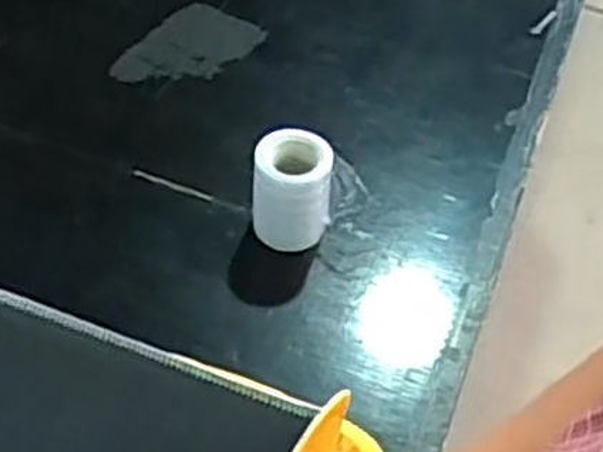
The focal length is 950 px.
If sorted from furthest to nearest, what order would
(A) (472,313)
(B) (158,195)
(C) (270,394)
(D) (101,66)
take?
(D) (101,66), (B) (158,195), (A) (472,313), (C) (270,394)

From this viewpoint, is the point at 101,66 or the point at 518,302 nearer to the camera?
the point at 101,66

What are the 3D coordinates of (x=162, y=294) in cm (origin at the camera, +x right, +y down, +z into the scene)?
(-9.2, 4.6, 62.9)

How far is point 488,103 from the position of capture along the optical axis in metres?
0.79

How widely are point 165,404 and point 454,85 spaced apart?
0.39 m

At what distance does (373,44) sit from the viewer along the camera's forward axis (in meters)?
0.85

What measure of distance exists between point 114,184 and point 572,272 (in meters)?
1.51

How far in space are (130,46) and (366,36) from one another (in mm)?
210

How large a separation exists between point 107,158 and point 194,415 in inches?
9.06

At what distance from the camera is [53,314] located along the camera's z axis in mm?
590

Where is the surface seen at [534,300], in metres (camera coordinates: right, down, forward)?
(0.469, 0.150, 1.930)

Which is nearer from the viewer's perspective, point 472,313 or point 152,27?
point 472,313

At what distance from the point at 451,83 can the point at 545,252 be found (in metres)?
1.28

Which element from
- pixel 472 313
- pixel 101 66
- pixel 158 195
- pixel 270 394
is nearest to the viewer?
pixel 270 394

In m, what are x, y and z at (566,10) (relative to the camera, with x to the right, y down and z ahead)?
(0.250, -0.203, 0.889)

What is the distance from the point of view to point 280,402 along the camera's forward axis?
1.837 feet

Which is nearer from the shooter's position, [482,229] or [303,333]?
[303,333]

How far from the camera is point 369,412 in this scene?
0.56m

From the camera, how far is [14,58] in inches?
31.08

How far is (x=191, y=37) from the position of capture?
821 millimetres

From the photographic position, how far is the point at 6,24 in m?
0.83

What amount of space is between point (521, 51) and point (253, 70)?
0.24 m

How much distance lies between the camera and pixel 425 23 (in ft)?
2.85
